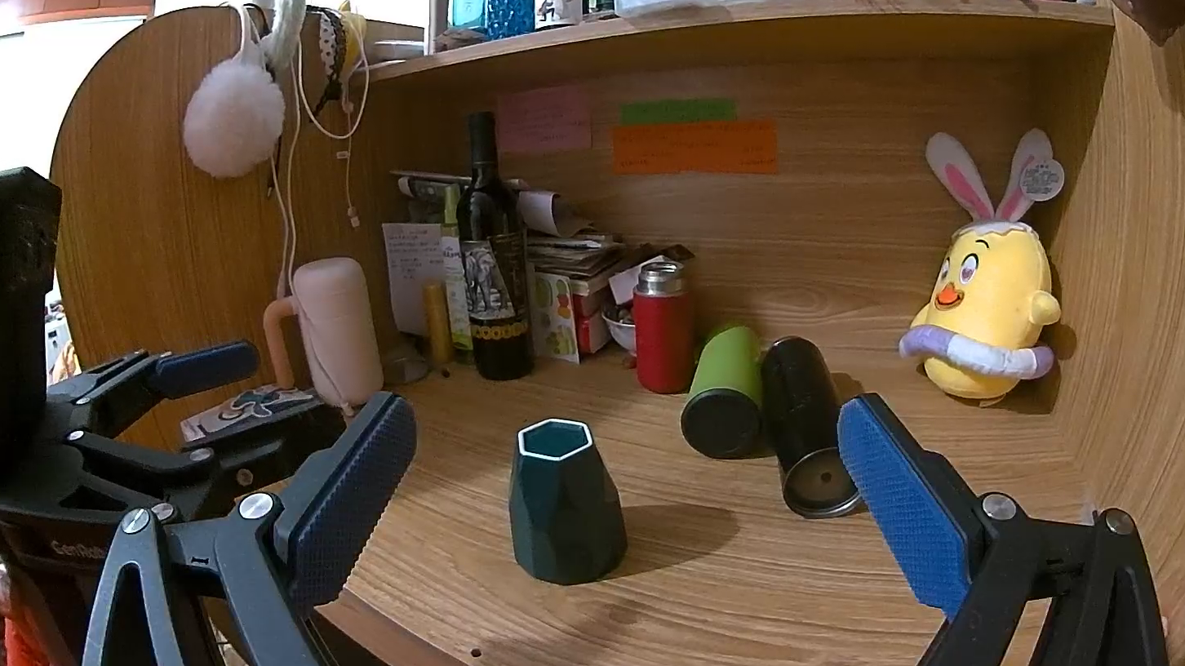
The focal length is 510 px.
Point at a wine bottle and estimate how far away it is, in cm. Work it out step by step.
Location: (491, 229)
Edge pixels: (479, 113), (506, 379)
Apparent size = sqrt((506 - 479)^2 + (379 - 113)^2) = 267 px
Physical size: about 29.6 cm
Depth = focal length * physical size / apparent size = 510 * 29.6 / 267 = 56.5 cm
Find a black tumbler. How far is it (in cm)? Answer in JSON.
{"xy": [799, 399], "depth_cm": 35.9}
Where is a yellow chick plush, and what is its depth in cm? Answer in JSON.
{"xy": [976, 333], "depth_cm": 36.6}
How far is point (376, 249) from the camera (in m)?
0.595
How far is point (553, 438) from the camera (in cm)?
28.9
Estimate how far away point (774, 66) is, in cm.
53.8
